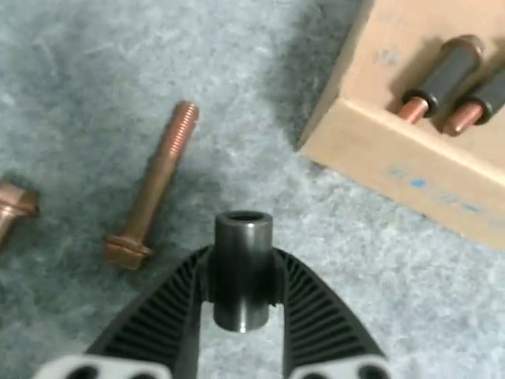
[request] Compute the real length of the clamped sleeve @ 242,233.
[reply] 3.8 cm
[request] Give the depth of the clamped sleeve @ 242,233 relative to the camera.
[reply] 10.8 cm
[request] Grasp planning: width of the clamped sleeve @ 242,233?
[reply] 2.2 cm
